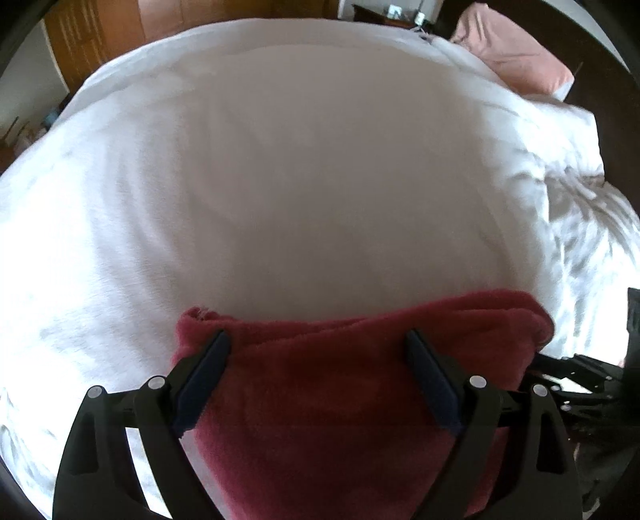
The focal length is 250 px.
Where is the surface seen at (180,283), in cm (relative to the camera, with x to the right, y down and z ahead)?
(-10.5, 1.5, 16.5)

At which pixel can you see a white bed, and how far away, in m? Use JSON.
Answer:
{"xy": [300, 180], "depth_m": 0.192}

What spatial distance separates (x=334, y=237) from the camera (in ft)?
0.605

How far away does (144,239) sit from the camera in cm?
16.5

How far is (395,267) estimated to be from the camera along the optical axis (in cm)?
18.3

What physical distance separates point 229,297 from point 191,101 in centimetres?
20.6

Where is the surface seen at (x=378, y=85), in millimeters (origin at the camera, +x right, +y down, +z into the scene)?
(73, -218, 236)

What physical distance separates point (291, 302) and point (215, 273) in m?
0.060

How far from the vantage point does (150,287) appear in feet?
0.527

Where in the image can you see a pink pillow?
(516, 60)

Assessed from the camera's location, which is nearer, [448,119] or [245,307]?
[245,307]

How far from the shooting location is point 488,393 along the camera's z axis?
0.207 ft

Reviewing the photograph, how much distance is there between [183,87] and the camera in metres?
0.193

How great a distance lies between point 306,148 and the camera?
0.199 m

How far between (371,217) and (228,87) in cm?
20.4

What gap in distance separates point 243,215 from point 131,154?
14.6cm

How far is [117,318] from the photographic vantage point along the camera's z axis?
0.151 m

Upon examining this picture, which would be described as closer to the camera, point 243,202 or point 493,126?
point 243,202
